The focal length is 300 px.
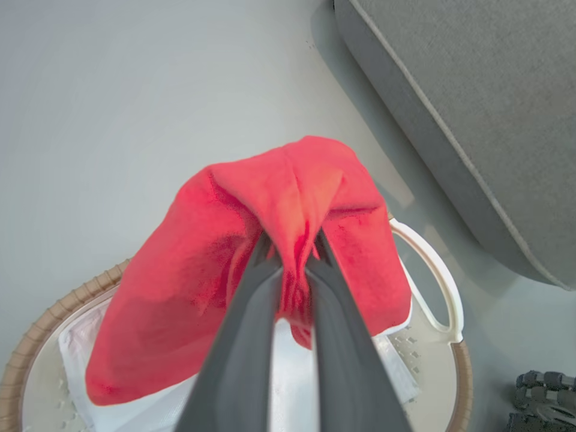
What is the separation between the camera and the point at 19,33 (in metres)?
0.340

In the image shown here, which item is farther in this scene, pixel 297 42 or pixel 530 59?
pixel 297 42

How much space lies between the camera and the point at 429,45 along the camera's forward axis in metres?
0.340

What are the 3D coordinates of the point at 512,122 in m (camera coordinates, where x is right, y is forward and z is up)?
(0.244, 0.310, 0.101)

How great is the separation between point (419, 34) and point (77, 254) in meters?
0.464

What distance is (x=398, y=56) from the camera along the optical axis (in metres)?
0.379

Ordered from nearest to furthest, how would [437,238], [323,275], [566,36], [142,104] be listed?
1. [323,275]
2. [566,36]
3. [142,104]
4. [437,238]

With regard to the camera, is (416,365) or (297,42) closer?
(416,365)

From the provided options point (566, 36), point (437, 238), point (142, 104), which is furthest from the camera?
point (437, 238)

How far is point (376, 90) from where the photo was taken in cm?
46.6

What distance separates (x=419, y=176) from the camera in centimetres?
49.5

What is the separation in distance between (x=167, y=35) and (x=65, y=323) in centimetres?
40.6

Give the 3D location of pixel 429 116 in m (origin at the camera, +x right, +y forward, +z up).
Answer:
(0.189, 0.386, 0.133)

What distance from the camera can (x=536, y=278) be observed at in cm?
39.3

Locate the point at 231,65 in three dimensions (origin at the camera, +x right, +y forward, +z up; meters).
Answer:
(-0.083, 0.430, 0.227)

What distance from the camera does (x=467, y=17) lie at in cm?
29.7

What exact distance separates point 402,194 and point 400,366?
26.9 centimetres

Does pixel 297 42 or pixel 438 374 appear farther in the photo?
pixel 297 42

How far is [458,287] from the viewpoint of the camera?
46.2 centimetres

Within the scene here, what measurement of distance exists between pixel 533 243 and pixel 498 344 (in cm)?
20.0

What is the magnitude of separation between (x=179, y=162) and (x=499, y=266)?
1.771 feet

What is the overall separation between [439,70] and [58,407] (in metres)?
0.467

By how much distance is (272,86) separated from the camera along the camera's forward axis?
444 millimetres
